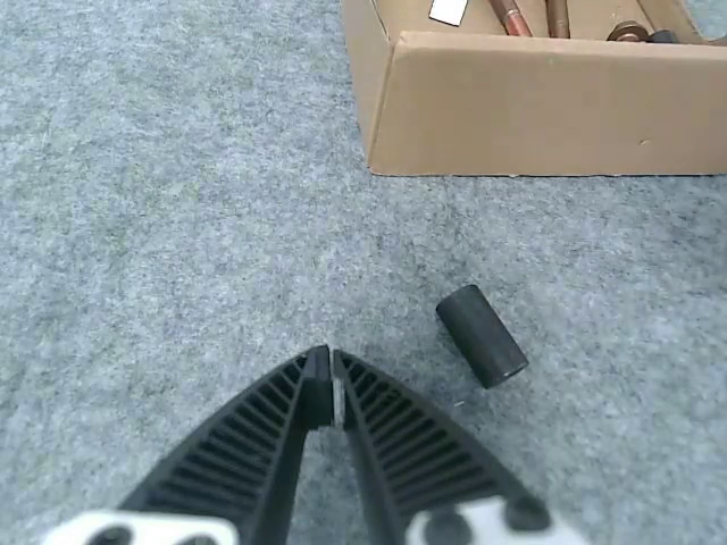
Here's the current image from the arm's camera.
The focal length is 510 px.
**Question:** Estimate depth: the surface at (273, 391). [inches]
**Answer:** 4.2

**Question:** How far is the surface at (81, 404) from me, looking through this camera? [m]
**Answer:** 0.163

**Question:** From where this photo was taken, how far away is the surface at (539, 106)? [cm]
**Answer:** 19.6

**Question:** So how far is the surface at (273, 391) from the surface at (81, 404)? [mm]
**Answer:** 91

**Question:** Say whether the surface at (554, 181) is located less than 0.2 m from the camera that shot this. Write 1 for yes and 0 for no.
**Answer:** 0

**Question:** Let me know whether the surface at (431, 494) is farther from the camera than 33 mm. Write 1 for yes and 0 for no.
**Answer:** 1

